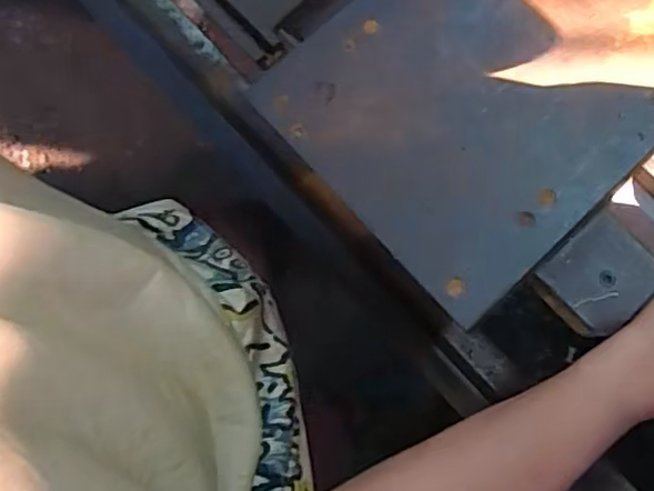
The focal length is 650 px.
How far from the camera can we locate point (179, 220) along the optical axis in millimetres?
626

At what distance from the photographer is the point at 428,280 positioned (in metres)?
0.408

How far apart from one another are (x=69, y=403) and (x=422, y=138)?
236 millimetres

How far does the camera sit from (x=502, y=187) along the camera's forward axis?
40.4cm

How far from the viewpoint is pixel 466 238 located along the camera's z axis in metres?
0.406

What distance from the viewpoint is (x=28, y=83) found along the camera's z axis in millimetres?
1770

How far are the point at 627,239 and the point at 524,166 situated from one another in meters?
0.100

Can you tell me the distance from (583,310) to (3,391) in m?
0.321

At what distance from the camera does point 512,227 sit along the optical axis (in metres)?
0.400

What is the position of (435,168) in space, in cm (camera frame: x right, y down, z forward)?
(7.3, -5.0, 41.5)

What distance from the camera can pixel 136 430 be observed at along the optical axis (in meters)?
0.356

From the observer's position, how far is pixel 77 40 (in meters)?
1.747

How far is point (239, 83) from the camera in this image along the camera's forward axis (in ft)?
2.395

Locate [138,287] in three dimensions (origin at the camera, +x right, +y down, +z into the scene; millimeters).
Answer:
(-88, 19, 366)

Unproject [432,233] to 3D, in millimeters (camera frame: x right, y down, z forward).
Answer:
(70, -8, 412)
